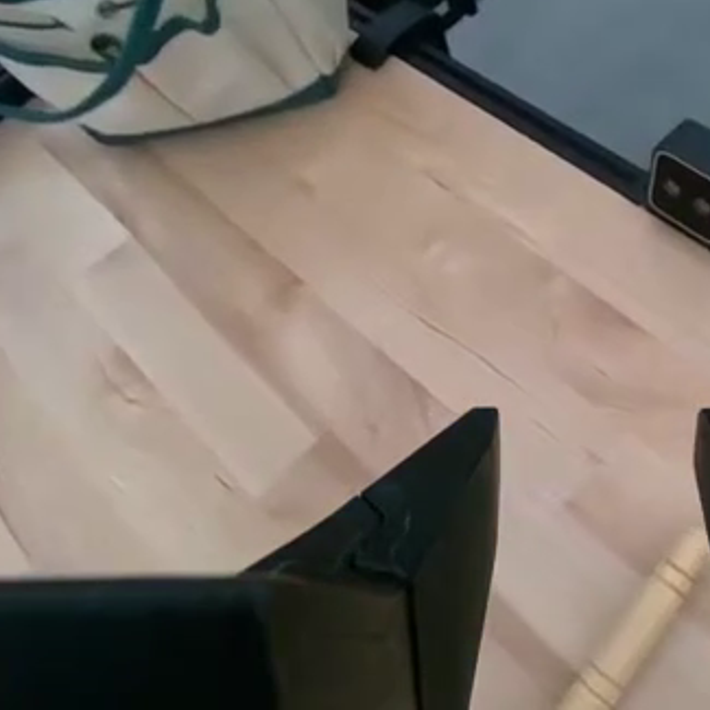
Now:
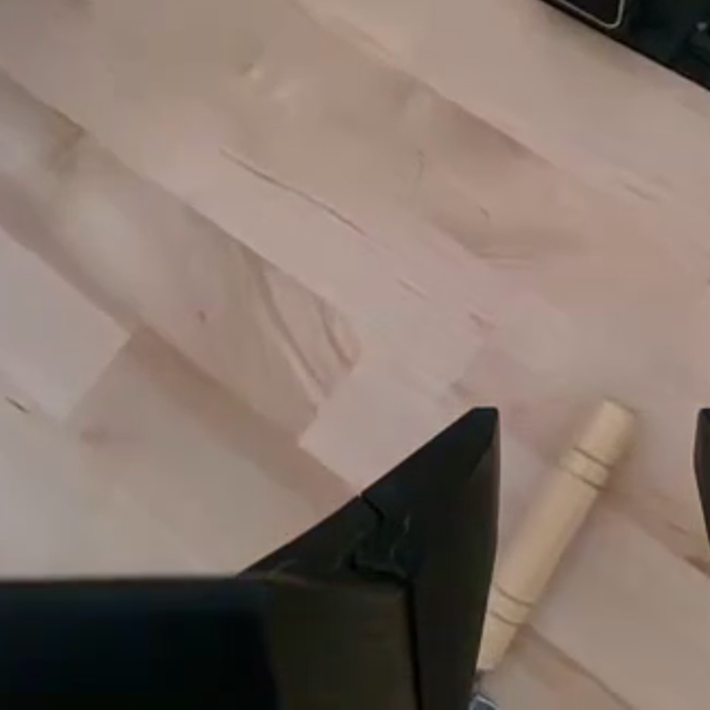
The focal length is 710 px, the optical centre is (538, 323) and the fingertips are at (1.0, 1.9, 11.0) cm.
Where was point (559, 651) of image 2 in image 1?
out of view
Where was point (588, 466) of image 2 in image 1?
[677, 577]
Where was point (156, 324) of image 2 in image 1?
[337, 431]
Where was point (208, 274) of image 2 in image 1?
[382, 396]
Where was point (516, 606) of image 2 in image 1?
[612, 687]
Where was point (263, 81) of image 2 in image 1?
[437, 257]
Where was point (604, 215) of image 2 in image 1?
[695, 382]
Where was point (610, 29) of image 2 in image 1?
[709, 243]
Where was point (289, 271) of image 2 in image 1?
[443, 401]
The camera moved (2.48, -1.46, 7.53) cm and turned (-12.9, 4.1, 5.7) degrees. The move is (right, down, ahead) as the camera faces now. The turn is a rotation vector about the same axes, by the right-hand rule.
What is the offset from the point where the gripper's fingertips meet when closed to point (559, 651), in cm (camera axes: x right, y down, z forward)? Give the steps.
Same point in image 1: out of view, so can't triangulate
Depth by eye: about 22.7 cm
Right of the camera = (x - centre x) * depth / focal length = (559 - 538) * 22.7 / 710 = 0.7 cm
Down from the camera = (y - centre y) * depth / focal length = (651 - 323) * 22.7 / 710 = 10.5 cm
From the fingertips = (right, down, depth) - fingertips = (0.7, 10.5, 22.7) - (1.0, 1.9, 11.0) = (-0.3, 8.6, 11.7) cm
Would closing now pinch that exact spot? no
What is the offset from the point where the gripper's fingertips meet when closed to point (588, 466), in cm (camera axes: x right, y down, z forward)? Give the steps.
Same point in image 1: (677, 577)
Lens distortion: small
Corrected for the turn = (677, 577) rotated by (12.9, -4.1, -5.7) degrees = (635, 394)
Parallax in y = 394 - 466 = -72 px
Pixels from centre = 394 - 323 = 71 px
Depth = (focal length * move down - pixels from centre * move ahead) / parallax = (710 * (-1.46) - 71 * 7.53) / (-72) = (-1036.6 - 534.63) / (-72) = -1571.23 / (-72) = 21.8 cm
Right of the camera = (x - centre x) * depth / focal length = (588 - 538) * 21.8 / 710 = 1.5 cm
Down from the camera = (y - centre y) * depth / focal length = (466 - 323) * 21.8 / 710 = 4.4 cm
From the fingertips = (right, down, depth) - fingertips = (1.5, 4.4, 21.8) - (1.0, 1.9, 11.0) = (0.5, 2.5, 10.8) cm
Would closing now pinch that exact spot? no
